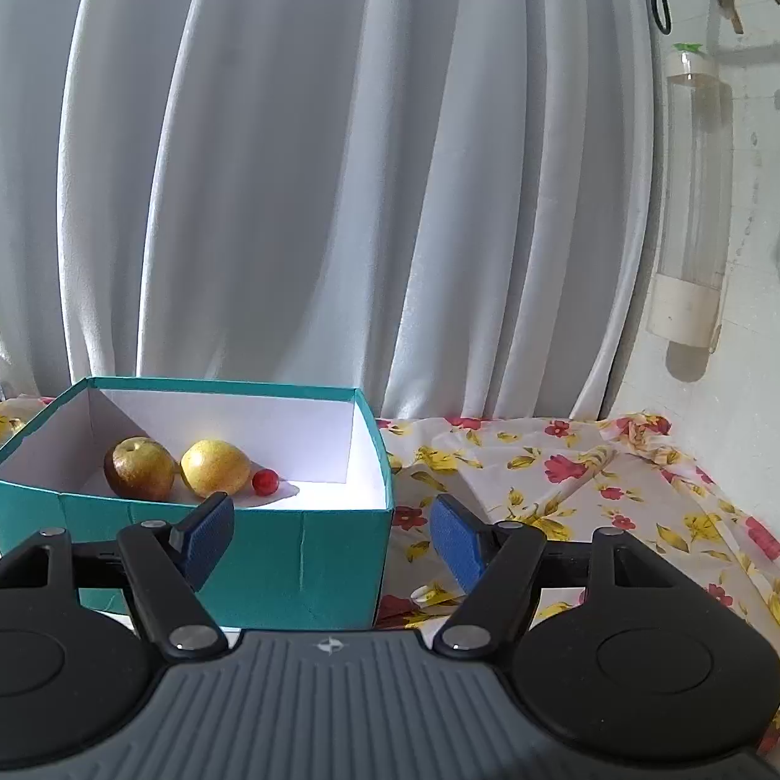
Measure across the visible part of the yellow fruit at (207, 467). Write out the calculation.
Physical size ≈ 6.7 cm
Opposite edges: (181, 471), (250, 463)
Size in the image = √((250 - 181)² + (471 - 463)²) = 69 px
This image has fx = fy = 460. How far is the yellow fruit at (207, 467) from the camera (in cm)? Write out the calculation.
Depth = focal length · physical size / size in the image = 460 · 6.7 / 69 = 44.7 cm
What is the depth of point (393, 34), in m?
0.45
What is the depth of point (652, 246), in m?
0.56
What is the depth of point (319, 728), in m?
0.04
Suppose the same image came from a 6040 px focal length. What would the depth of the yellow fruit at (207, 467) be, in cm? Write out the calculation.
Depth = focal length · physical size / size in the image = 6040 · 6.7 / 69 = 586.5 cm
